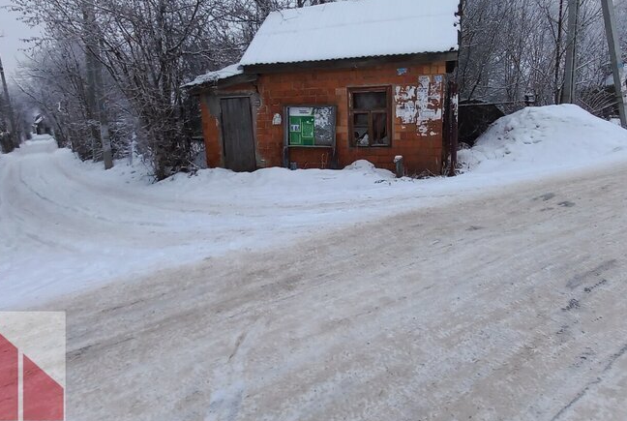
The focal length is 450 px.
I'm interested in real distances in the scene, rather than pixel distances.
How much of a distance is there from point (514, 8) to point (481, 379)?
66.5 ft

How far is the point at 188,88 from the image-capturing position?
12282mm

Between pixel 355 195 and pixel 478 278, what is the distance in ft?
14.4

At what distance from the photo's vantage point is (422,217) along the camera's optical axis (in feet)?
18.2

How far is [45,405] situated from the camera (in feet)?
7.85

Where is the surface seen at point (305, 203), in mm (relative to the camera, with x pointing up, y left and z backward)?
(111, 124, -7386)

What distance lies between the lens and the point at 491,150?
1143 cm

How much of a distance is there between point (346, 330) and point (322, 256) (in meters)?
1.49

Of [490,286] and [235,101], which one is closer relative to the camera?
[490,286]

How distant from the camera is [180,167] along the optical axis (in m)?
12.9

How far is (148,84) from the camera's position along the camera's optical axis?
1266 centimetres

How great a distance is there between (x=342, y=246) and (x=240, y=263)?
105cm

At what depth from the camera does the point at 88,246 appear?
5887 millimetres

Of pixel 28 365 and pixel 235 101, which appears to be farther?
pixel 235 101

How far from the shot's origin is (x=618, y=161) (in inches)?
344

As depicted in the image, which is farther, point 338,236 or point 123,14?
point 123,14

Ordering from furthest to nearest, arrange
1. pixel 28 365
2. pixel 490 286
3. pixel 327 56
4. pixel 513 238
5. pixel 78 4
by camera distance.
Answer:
pixel 78 4
pixel 327 56
pixel 513 238
pixel 490 286
pixel 28 365

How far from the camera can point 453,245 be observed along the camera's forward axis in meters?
4.40

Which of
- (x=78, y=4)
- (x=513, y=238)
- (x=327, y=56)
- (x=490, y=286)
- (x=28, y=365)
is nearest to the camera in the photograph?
(x=28, y=365)

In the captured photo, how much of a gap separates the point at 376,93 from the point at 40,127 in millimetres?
86941

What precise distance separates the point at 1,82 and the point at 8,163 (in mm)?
30842

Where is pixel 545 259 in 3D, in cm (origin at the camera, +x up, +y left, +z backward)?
(-44, -206, -387)

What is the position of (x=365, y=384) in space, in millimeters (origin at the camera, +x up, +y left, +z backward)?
(-927, -279, -2363)
